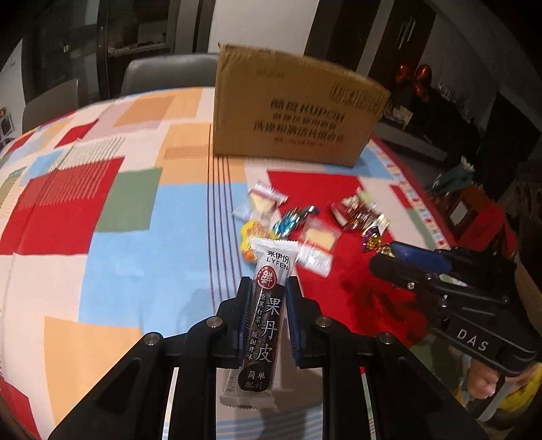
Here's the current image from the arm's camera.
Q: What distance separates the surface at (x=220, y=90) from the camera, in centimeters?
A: about 19.6 cm
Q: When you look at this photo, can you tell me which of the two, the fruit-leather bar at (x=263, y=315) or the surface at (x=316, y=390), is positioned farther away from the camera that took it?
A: the surface at (x=316, y=390)
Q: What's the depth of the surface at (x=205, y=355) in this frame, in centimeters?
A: about 6.2 cm
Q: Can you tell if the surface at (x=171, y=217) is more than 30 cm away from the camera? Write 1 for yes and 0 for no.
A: 0
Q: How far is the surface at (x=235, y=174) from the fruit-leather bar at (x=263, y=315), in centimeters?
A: about 20.2 cm
